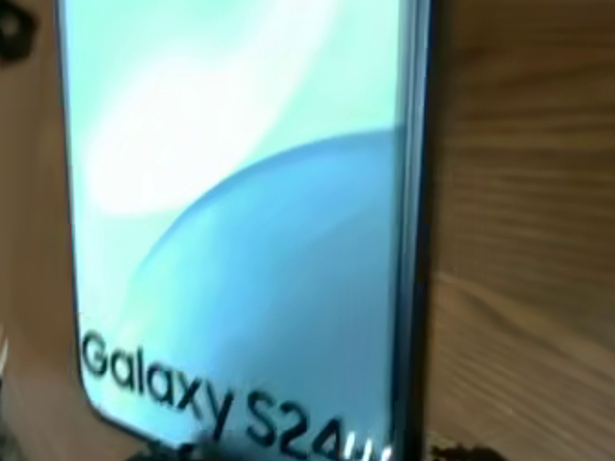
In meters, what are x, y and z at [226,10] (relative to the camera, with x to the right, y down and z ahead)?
(-0.011, -0.030, 0.082)

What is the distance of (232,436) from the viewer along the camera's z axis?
9.3 cm

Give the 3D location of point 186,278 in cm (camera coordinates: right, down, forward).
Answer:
(-1.9, 0.8, 9.5)

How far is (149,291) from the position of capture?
0.10m

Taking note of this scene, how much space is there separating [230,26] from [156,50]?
15 mm

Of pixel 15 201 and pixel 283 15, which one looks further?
pixel 15 201

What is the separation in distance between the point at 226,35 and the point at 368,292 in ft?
0.13

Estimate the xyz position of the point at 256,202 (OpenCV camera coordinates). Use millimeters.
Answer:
(-7, -4, 84)

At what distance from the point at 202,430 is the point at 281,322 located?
2.8cm

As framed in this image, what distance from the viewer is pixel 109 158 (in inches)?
4.04

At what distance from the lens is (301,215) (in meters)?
0.08

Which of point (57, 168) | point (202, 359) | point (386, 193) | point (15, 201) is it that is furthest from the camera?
point (15, 201)

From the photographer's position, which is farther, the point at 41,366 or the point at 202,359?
the point at 41,366

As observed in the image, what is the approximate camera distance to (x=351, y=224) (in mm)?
75

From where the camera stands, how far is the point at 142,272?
10.2cm

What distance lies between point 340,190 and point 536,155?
0.23m

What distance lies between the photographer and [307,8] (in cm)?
7.4

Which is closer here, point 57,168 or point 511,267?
point 511,267

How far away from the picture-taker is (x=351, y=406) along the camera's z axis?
79mm

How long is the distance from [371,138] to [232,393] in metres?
0.05

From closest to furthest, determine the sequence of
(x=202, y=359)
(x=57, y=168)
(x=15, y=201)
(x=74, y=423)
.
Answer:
(x=202, y=359)
(x=74, y=423)
(x=57, y=168)
(x=15, y=201)

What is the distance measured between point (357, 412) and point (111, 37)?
2.74 inches

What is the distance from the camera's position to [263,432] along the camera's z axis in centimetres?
8.9
